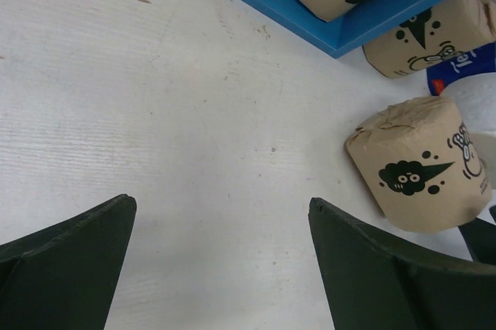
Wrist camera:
1. If the photo were cut vertically halfway between the white roll at (x=486, y=94) and the printed tan roll at (x=409, y=147), would the printed tan roll at (x=409, y=147) be on the right or left piece?
left
2. If the printed tan roll at (x=409, y=147) tows the white roll at (x=486, y=94) behind it, which way is the pair heading in the image, right or left?
left
